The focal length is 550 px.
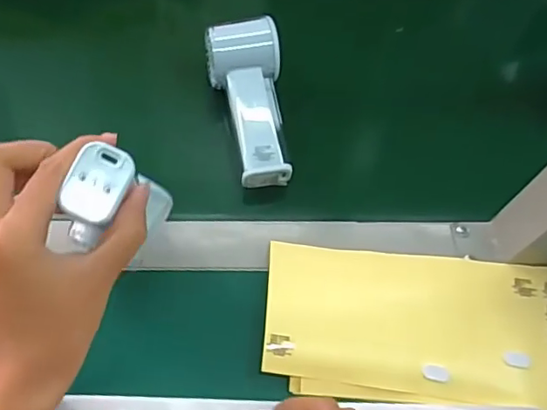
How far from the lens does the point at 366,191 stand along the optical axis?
0.96 meters

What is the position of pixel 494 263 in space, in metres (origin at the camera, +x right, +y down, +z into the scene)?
(0.163, 0.044, 0.443)

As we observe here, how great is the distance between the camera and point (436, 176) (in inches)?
35.23

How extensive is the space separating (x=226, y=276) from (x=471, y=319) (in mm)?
182

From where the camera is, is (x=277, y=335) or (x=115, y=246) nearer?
(x=115, y=246)

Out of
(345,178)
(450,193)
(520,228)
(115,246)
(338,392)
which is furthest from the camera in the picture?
(345,178)

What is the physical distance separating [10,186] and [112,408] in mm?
166

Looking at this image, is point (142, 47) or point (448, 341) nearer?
point (448, 341)

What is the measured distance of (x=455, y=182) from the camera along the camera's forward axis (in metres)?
0.87

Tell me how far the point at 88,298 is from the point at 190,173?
2.946 feet

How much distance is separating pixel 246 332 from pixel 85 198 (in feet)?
0.71

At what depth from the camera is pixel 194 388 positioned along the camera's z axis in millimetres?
429

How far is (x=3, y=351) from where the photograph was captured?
0.26m

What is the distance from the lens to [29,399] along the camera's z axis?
0.863 feet

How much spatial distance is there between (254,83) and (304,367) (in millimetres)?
234

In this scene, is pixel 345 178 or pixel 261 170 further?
pixel 345 178

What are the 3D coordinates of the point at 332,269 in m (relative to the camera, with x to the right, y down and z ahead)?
(0.041, 0.047, 0.412)

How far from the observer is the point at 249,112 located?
46.0cm

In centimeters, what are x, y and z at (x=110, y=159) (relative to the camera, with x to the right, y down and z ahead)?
(-8.3, -2.3, 27.1)

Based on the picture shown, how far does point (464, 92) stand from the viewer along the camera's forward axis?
84.3 centimetres

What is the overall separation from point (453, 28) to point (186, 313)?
0.60 meters

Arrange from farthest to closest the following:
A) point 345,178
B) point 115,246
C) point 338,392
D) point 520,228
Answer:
point 345,178 > point 520,228 > point 338,392 > point 115,246

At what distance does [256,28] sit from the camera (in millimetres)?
477
